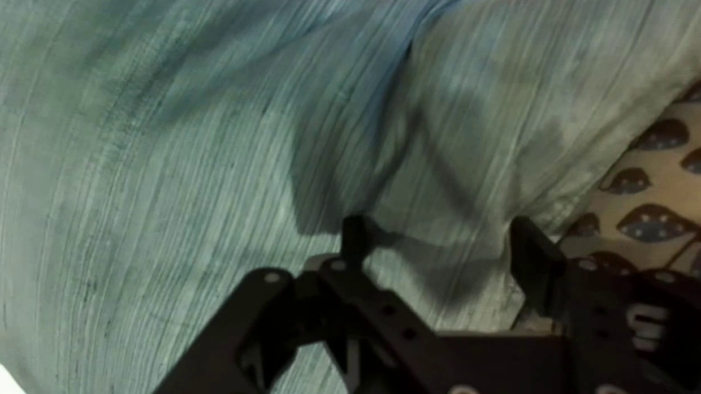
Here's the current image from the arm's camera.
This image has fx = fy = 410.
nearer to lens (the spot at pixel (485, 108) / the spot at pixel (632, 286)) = spot at pixel (632, 286)
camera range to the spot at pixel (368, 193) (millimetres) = 159
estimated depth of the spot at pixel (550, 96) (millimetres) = 142
